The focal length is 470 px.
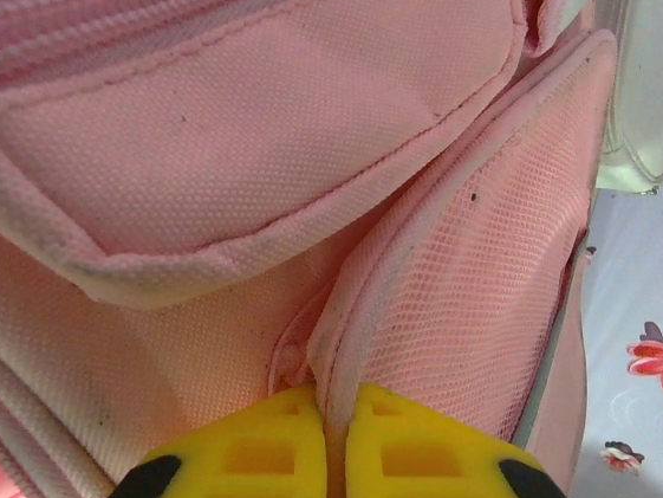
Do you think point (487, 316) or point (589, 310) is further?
point (589, 310)

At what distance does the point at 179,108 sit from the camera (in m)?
0.069

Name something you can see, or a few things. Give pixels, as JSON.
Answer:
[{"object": "pink mesh side pocket", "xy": [462, 273]}]

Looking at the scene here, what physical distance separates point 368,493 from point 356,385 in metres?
0.025

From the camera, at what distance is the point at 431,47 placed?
0.322ft

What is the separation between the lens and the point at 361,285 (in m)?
0.089

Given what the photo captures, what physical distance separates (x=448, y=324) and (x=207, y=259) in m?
0.063

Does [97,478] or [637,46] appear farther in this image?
[637,46]

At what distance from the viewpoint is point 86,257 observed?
0.203 ft

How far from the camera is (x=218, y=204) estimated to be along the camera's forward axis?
71 mm

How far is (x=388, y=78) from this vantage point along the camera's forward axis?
92 mm

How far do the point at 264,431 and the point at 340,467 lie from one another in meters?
0.013

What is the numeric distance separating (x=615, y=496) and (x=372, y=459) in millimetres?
691

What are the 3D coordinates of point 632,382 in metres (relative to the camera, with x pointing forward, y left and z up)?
(0.602, -0.391, -0.173)

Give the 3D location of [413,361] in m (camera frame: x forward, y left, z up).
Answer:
(0.102, -0.018, -0.024)

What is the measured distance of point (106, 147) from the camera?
0.063m

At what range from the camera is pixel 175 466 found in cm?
6.2

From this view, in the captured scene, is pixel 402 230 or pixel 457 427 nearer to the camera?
pixel 457 427
